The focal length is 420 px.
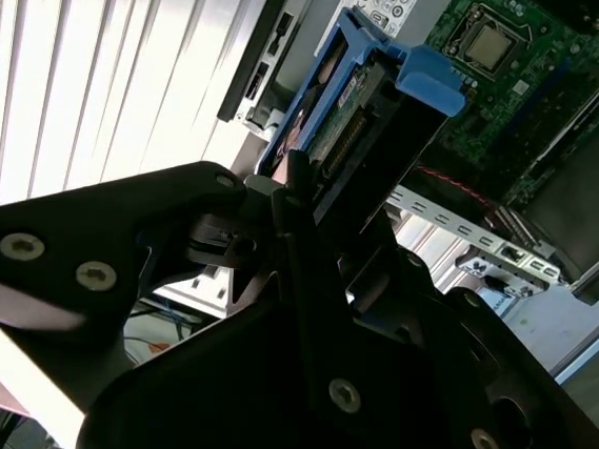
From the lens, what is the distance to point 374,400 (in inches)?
2.79

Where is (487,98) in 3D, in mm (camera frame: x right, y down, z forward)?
(194, -130, 426)

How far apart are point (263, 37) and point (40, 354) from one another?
0.790 ft

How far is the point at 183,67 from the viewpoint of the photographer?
43.7 cm

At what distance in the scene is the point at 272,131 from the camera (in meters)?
0.29

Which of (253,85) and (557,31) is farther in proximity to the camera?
(557,31)

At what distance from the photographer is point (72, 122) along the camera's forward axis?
0.47 metres

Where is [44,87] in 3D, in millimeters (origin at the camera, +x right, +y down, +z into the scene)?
(-281, -151, 453)

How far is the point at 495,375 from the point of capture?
0.10 metres

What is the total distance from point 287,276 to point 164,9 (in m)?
0.41

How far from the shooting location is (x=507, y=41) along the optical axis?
393mm

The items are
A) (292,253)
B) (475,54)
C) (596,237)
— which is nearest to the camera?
(292,253)

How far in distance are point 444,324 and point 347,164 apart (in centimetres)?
5.4

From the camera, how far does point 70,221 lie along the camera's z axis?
77mm

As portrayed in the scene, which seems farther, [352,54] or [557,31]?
[557,31]

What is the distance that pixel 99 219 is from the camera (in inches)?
3.16

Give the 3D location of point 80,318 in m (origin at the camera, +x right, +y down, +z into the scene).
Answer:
(-0.034, 0.015, 0.064)

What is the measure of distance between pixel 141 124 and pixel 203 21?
5.39 inches

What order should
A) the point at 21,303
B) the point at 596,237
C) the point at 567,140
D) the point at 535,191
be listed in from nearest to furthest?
1. the point at 21,303
2. the point at 596,237
3. the point at 567,140
4. the point at 535,191

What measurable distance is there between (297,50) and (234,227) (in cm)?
20.6

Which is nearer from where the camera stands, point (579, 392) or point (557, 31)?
point (557, 31)

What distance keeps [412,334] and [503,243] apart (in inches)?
10.96

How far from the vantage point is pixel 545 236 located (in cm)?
43.8
